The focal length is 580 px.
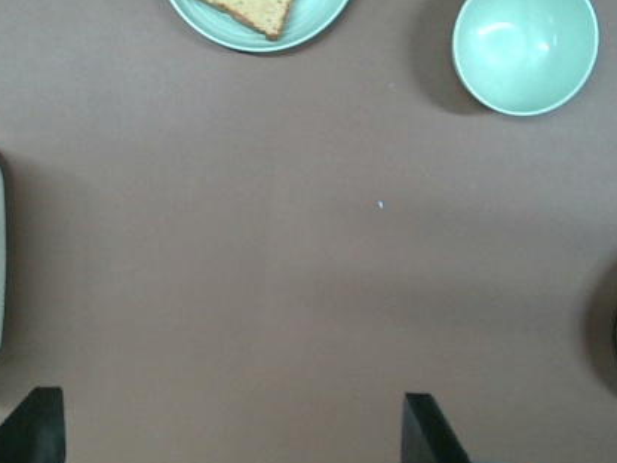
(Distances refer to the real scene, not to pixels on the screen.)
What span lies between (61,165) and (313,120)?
10.48 inches

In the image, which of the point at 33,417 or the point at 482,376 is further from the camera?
the point at 482,376

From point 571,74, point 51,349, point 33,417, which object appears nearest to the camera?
point 33,417

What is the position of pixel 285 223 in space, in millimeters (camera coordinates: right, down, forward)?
(-25, -9, 606)

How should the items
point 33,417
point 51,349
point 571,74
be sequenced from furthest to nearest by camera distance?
point 51,349, point 571,74, point 33,417

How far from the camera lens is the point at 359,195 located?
606mm

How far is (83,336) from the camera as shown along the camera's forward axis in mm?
612

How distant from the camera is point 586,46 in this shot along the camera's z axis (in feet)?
1.822

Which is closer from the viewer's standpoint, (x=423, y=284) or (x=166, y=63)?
(x=166, y=63)

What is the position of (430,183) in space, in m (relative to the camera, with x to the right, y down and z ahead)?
(0.127, -0.051, 0.609)

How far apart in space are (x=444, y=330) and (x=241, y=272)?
0.750 ft

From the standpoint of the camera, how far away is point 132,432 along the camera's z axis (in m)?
0.634

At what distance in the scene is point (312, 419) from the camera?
645mm

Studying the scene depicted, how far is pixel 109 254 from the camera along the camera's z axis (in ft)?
1.965

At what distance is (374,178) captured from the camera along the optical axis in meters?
0.604

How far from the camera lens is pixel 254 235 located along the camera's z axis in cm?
60.6

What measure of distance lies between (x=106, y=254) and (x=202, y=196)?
0.395 ft

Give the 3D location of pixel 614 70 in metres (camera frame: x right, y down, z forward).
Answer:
(0.314, -0.166, 0.602)

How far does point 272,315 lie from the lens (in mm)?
622

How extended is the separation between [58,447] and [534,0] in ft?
1.872

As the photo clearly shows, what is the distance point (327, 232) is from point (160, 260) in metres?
0.178

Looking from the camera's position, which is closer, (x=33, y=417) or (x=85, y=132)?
(x=33, y=417)

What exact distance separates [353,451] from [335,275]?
20.3 cm
